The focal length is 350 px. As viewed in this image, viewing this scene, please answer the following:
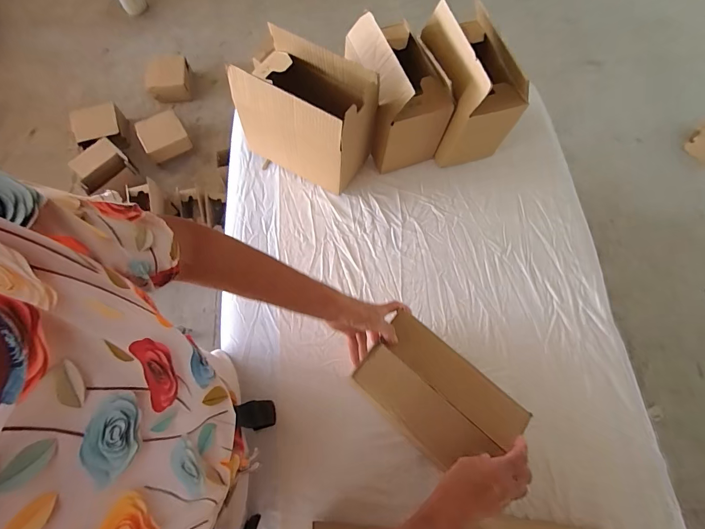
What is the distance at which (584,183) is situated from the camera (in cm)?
160.9

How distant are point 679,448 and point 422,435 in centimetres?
142.4

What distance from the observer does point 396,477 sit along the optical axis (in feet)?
1.91

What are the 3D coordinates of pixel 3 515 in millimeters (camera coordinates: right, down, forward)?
(-142, 102, 141)

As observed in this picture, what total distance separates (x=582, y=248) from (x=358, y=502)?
666 mm

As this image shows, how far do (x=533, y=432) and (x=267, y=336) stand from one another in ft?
1.67

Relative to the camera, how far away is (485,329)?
68.2 cm

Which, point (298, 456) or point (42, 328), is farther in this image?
point (298, 456)

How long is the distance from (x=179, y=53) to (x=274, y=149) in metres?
1.48

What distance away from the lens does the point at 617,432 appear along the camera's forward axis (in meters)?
0.62

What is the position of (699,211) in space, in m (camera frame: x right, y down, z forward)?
(1.615, -0.246, 1.618)

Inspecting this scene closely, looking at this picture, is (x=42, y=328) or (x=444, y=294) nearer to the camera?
(x=42, y=328)

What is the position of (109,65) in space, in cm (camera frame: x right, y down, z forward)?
(-122.2, -99.8, 174.8)

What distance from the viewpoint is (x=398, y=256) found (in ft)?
2.39

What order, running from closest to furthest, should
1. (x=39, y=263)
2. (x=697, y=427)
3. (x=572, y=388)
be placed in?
(x=39, y=263), (x=572, y=388), (x=697, y=427)

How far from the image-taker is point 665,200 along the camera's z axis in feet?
5.29

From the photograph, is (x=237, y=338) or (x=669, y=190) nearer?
(x=237, y=338)

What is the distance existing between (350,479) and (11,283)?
56.0 cm

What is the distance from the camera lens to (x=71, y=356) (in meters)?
0.19

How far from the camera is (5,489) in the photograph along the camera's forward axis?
14.4cm

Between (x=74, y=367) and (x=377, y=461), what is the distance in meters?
0.53

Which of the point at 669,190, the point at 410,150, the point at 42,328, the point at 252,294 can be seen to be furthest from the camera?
the point at 669,190

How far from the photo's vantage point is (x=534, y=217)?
2.504 ft
